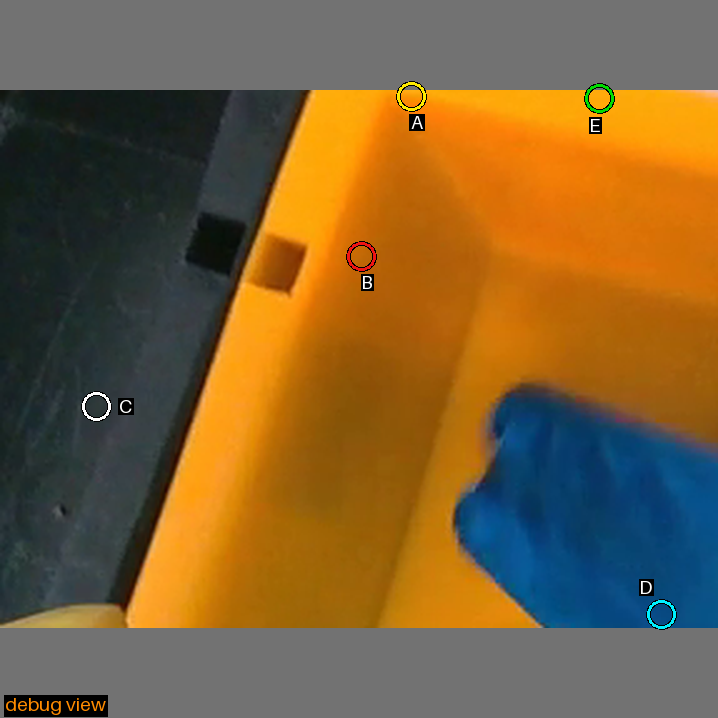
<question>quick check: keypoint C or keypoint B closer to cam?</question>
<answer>keypoint B</answer>
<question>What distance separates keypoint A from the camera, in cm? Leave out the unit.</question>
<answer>12.2</answer>
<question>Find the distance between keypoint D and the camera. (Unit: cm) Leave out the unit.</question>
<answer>13.8</answer>
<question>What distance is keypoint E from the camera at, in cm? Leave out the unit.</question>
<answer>11.5</answer>
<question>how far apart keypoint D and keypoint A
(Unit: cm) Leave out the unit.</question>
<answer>8.0</answer>
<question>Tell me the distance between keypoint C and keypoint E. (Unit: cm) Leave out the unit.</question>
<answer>13.8</answer>
